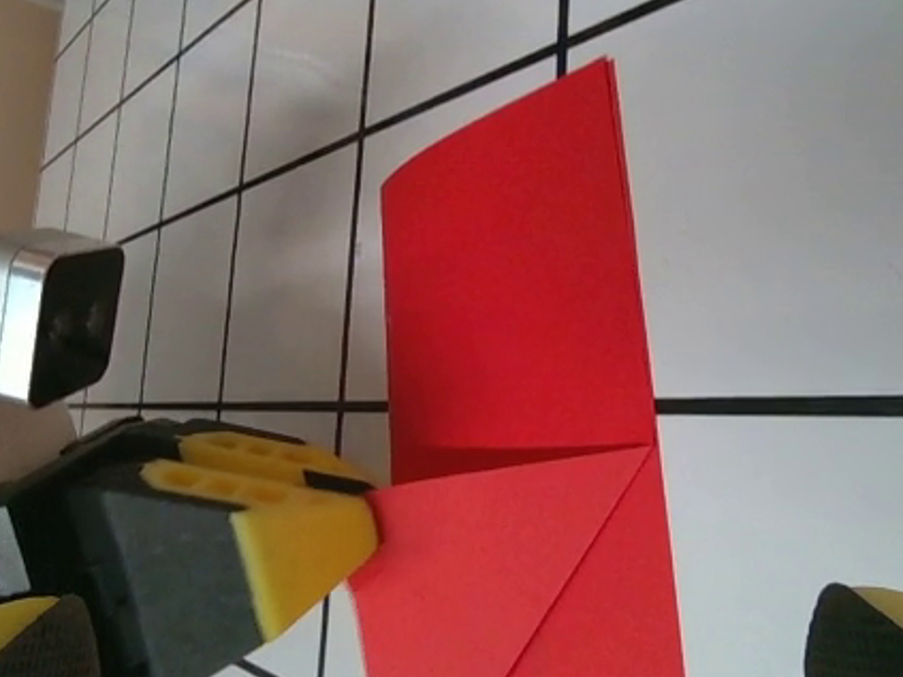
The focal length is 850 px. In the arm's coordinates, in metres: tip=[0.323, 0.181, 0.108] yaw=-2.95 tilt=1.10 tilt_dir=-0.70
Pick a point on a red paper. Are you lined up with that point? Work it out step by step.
Red paper: at (515, 590)
Spot straight below the gripper: (869, 613)
Error right in the image ≈ -0.089 m
Error up in the image ≈ 0.005 m
Image right, in the arm's axes = (cos(yaw), sin(yaw)) = (cos(-2.95), sin(-2.95)) = (-0.982, -0.190)
Image up, in the arm's axes = (-sin(yaw), cos(yaw)) = (0.190, -0.982)
Move = error right × image right + error up × image up = -0.089 × (-0.982, -0.190) + 0.005 × (0.190, -0.982) = (0.088, 0.012) m
Goal = tip + move = (0.323, 0.181) + (0.088, 0.012) = (0.411, 0.193) m
Distance to move = √(0.088² + 0.012²) = 0.089 m
Lined up (within 0.02 m)? 0.089 ≥ 0.02, so no
